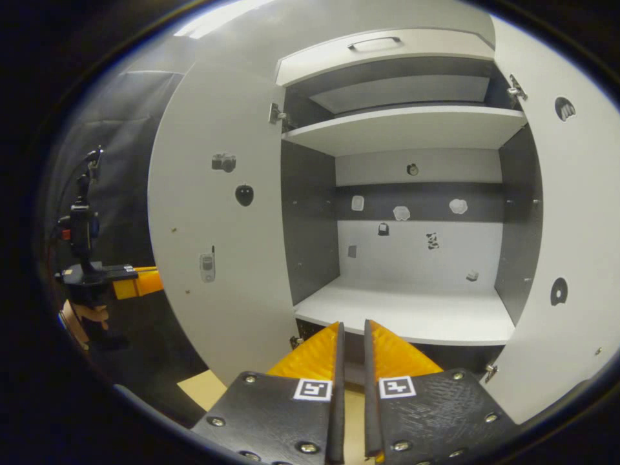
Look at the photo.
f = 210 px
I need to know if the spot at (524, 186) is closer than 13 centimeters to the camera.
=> No.
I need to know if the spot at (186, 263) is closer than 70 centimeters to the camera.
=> Yes.
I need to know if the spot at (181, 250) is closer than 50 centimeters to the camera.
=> Yes.
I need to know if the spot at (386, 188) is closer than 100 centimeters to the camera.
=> Yes.
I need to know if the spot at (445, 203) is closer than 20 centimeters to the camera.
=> No.
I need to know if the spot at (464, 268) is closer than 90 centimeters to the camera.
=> Yes.
